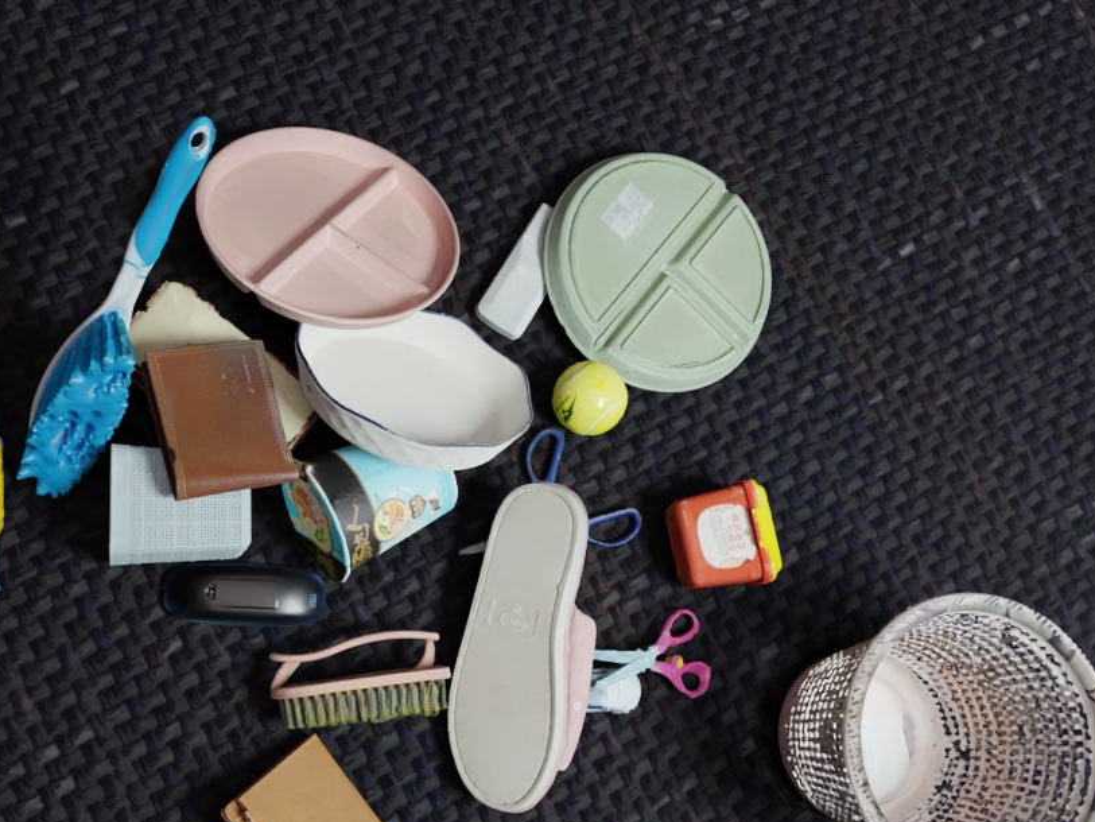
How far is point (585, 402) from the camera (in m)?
1.06
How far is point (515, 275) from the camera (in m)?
1.11
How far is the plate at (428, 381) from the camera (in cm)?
102.4
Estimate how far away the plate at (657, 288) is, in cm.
112.9
